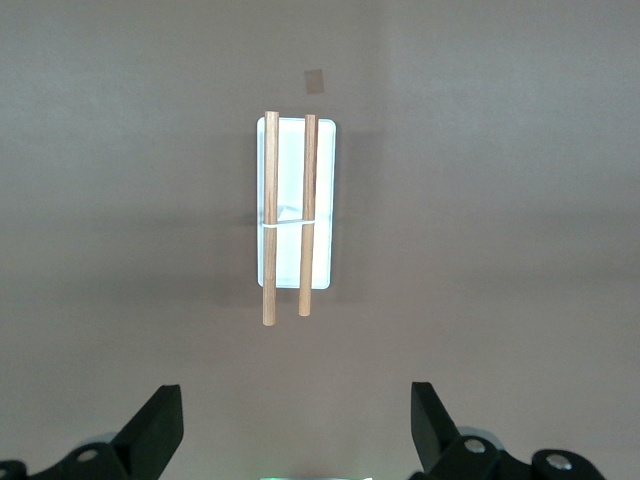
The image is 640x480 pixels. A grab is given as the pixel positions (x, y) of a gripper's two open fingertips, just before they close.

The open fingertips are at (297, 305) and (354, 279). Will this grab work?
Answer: No

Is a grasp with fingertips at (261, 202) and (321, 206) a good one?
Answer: Yes

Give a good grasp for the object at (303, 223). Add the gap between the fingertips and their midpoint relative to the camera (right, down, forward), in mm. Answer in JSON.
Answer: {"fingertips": [[252, 212], [328, 210]], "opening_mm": 89, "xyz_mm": [-37, -38, 450]}

